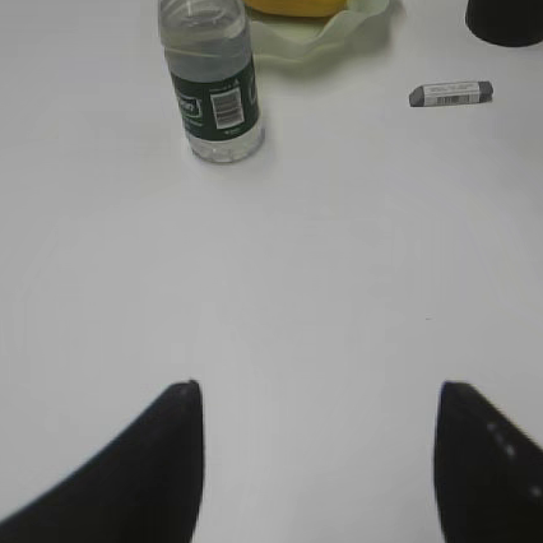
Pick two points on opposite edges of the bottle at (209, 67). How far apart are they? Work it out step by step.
True size ≈ 5.7 cm
Endpoints: (169, 72), (252, 62)
Apparent size = sqrt((252 - 169)^2 + (72 - 62)^2) = 84 px
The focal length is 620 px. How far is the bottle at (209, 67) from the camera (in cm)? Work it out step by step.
Distance from the camera = focal length * true size / apparent size = 620 * 5.7 / 84 = 42.1 cm
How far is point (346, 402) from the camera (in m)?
0.364
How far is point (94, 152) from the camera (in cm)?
49.6
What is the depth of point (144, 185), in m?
0.473
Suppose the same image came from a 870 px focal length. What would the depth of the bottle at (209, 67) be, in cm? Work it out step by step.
Distance from the camera = focal length * true size / apparent size = 870 * 5.7 / 84 = 59.0 cm
